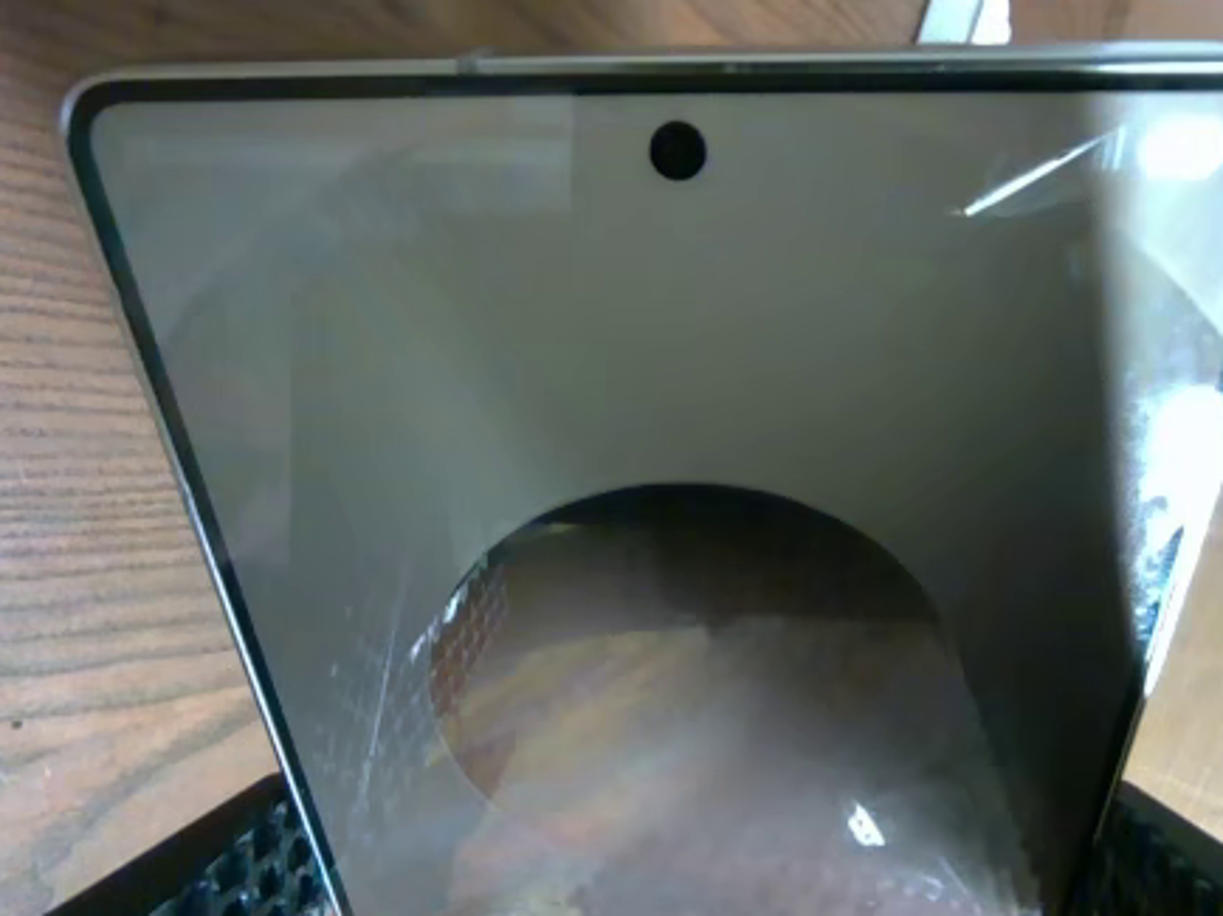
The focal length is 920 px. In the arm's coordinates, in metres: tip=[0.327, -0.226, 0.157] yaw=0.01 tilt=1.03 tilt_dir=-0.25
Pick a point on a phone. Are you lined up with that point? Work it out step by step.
Phone: pixel (700, 367)
Spot straight below the gripper: (694, 832)
Error right in the picture ~ 0.008 m
Error up in the picture ~ 0.050 m
Picture right, in the arm's axes = (cos(yaw), sin(yaw)) = (cos(0.01), sin(0.01)) = (1.000, 0.010)
Picture up, in the arm's axes = (-sin(yaw), cos(yaw)) = (-0.010, 1.000)
Move = error right * picture right + error up * picture up = 0.008 * (1.000, 0.010) + 0.050 * (-0.010, 1.000) = (0.007, 0.050) m
Goal = tip + move = (0.327, -0.226) + (0.007, 0.050) = (0.334, -0.176) m
Length of the move = sqrt(0.007**2 + 0.050**2) = 0.050 m
Lined up (within 0.02 m)? 0.050 >= 0.02, so no
